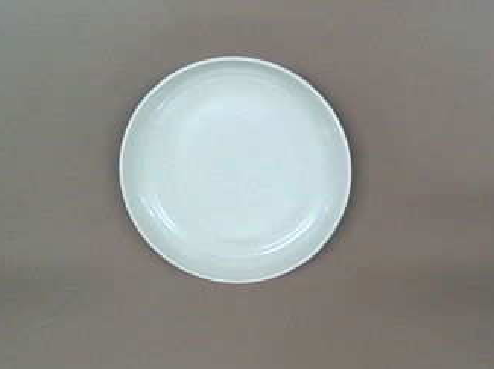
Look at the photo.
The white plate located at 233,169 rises 0.018 metres from the table.
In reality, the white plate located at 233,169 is 0.199 metres wide.
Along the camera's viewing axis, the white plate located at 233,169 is 0.525 metres out.
